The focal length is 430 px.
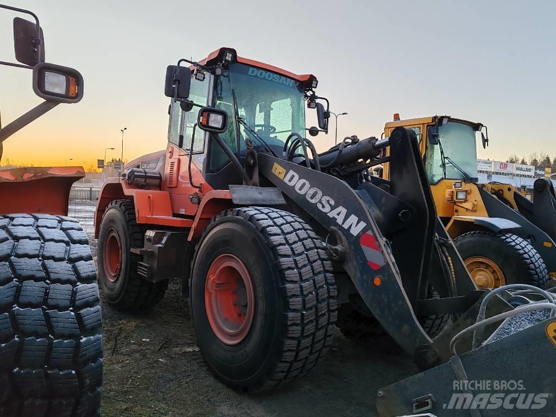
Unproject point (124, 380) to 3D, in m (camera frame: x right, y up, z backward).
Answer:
(-1.16, -1.31, -3.27)

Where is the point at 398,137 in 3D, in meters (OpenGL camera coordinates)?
(0.90, 0.54, -3.24)

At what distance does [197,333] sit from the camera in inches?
140

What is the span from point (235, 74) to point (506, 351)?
11.4 feet

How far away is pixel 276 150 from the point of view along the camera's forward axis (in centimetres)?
441

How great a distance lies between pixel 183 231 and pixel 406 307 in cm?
259

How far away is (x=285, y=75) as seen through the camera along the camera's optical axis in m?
4.71

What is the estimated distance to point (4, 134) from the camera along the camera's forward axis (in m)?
1.75

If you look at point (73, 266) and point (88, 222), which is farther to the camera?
point (88, 222)

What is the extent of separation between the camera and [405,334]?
2760 millimetres

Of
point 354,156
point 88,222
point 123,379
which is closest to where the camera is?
point 123,379

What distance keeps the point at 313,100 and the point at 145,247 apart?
8.26 ft

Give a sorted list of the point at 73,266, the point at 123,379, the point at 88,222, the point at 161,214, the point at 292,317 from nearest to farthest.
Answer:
the point at 73,266
the point at 292,317
the point at 123,379
the point at 161,214
the point at 88,222

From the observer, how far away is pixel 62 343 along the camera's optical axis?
5.52ft

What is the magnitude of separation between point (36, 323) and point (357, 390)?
2449 millimetres

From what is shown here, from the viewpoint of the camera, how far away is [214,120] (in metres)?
3.71

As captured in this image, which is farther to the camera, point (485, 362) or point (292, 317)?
point (292, 317)

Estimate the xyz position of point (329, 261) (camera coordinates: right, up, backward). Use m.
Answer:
(0.36, -0.37, -3.03)

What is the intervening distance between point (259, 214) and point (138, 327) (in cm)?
237

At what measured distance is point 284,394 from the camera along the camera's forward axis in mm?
3141

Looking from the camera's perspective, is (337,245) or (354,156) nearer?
(337,245)

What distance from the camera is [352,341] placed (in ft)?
14.5

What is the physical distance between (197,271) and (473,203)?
4.86 m
